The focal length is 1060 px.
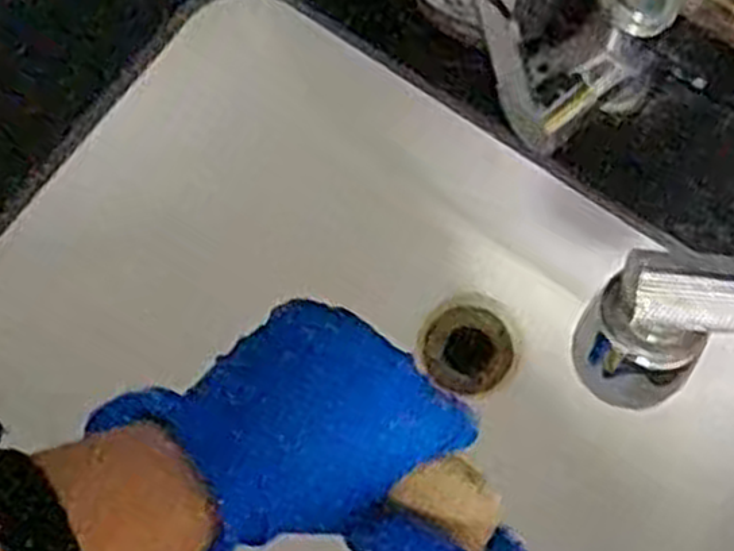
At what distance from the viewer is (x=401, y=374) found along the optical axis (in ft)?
1.394

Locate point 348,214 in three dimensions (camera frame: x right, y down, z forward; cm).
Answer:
(-1.1, -3.9, 69.7)

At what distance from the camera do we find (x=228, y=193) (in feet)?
2.217

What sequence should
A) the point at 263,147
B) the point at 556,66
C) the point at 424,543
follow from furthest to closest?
the point at 263,147
the point at 556,66
the point at 424,543

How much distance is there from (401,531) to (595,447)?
28.1 centimetres

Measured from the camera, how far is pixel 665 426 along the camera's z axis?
627 millimetres

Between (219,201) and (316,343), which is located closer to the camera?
(316,343)

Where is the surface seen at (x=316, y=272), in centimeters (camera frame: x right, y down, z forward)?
(-3.2, -0.1, 70.5)

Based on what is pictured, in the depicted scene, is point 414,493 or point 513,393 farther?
point 513,393

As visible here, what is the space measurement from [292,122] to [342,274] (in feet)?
0.340

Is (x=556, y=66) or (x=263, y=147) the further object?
(x=263, y=147)

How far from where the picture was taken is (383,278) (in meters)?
0.708

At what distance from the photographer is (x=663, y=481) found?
23.97 inches

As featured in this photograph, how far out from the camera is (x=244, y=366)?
1.353ft

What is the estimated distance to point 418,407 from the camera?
0.423 m

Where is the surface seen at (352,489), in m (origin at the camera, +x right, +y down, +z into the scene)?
(-0.005, 0.082, 0.411)

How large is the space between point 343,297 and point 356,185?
0.075 meters

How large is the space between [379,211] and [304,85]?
9.3 centimetres

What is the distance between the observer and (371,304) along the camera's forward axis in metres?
0.712

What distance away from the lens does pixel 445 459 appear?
42.7 cm

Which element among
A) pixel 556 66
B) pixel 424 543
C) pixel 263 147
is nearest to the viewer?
pixel 424 543

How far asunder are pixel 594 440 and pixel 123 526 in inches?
13.99

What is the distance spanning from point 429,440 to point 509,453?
0.877ft
